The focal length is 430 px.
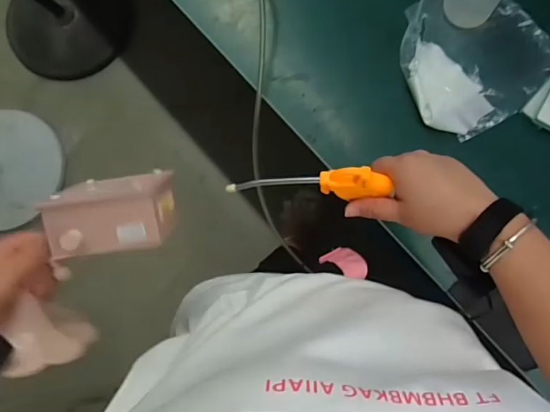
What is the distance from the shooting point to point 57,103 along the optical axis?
1544mm

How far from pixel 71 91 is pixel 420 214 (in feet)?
4.80

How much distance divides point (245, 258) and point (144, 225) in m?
0.68

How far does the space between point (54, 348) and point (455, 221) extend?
16.30 inches

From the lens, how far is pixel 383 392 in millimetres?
225

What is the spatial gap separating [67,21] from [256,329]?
1434 mm

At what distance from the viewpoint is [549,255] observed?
1.128 feet

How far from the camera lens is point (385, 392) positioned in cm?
22.5

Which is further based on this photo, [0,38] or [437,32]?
[0,38]

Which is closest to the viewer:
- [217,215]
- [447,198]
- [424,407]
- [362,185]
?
[424,407]

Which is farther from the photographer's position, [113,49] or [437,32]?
[113,49]

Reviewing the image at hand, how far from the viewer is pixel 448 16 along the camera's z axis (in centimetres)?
62.6

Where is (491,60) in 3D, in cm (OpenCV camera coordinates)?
(33.3, -22.2, 62.5)

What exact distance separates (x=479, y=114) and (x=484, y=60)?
8.9 cm

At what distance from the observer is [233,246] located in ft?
3.62

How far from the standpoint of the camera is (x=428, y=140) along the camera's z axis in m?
0.63

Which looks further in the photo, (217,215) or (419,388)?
(217,215)

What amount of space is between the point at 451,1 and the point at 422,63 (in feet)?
0.33

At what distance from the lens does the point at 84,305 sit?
1.13 metres

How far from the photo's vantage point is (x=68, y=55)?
146.7 centimetres

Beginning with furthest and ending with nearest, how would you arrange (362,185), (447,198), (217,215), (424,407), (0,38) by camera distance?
(0,38) → (217,215) → (362,185) → (447,198) → (424,407)

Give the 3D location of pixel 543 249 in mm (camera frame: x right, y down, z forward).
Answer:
(227, 37, 349)

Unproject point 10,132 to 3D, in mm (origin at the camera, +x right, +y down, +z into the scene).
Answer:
(-835, -237, 1462)
